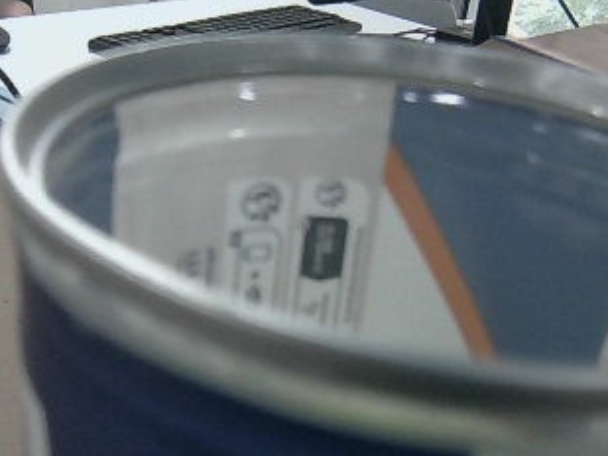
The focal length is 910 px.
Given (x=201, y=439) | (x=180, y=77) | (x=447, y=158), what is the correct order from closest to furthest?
(x=201, y=439), (x=180, y=77), (x=447, y=158)

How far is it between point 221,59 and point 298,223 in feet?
0.085

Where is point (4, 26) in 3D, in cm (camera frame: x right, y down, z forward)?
(-43.5, -29.4, 131.8)

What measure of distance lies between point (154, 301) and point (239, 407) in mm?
11

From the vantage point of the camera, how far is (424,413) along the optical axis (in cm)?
7.4

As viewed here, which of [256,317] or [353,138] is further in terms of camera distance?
[353,138]

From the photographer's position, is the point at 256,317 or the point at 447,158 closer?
the point at 256,317

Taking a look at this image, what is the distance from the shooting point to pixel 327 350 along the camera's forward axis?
72 millimetres

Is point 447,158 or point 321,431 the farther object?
point 447,158

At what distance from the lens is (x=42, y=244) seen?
0.071 metres

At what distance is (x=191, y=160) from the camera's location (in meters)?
0.116

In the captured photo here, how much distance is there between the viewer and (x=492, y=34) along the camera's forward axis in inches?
46.20

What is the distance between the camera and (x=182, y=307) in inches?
2.72

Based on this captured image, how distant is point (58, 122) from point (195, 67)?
24mm

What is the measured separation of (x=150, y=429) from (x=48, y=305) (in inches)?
0.81

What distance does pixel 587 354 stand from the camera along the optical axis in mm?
138

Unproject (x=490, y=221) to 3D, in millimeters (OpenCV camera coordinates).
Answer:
(27, -1, 136)

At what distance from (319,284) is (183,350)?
6.3 cm

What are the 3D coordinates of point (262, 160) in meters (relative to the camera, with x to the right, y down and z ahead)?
(-0.006, -0.009, 0.122)

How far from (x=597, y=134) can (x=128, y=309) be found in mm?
87

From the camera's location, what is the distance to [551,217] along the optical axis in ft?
0.446

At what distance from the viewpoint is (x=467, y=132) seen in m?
0.133

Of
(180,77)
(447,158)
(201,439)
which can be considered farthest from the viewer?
(447,158)
